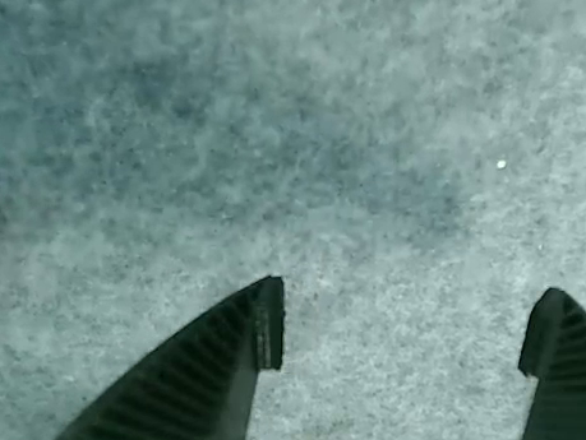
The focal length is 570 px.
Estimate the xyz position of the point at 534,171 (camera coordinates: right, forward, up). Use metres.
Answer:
(0.055, 0.129, 0.011)

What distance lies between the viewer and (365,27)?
0.386 feet

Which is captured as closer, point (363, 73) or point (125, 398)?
point (125, 398)

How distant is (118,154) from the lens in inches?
5.16

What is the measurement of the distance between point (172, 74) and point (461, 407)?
4.42 inches

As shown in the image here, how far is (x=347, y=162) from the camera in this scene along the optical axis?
130mm

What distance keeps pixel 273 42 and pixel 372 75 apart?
2.2 centimetres

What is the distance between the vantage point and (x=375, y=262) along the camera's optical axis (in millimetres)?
140

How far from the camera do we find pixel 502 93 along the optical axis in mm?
122

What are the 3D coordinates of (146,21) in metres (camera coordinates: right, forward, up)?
(-0.030, 0.119, 0.041)

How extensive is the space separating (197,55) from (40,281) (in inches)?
2.68

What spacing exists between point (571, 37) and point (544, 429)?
0.260 ft

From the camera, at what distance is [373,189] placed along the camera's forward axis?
0.132m

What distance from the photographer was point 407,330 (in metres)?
0.147

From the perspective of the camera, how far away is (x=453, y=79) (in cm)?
12.1

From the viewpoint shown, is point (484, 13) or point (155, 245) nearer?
point (484, 13)

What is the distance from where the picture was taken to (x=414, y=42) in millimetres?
119

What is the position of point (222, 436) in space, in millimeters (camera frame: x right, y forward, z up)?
(-11, 91, -33)

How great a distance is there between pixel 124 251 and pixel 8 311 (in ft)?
0.112

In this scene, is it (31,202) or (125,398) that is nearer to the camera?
(125,398)

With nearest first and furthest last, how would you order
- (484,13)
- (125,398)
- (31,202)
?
(125,398) < (484,13) < (31,202)

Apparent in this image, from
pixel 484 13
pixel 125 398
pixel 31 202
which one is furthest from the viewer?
pixel 31 202
